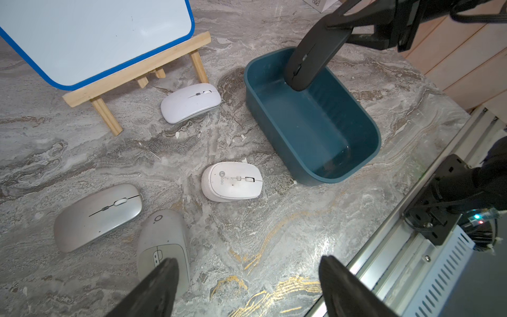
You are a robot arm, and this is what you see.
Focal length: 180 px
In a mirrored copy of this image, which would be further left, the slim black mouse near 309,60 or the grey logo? the slim black mouse
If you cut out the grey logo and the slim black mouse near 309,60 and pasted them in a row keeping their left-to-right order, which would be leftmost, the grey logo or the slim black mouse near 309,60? the grey logo
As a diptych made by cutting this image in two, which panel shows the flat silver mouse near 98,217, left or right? left
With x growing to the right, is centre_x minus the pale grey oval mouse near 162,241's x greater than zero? yes
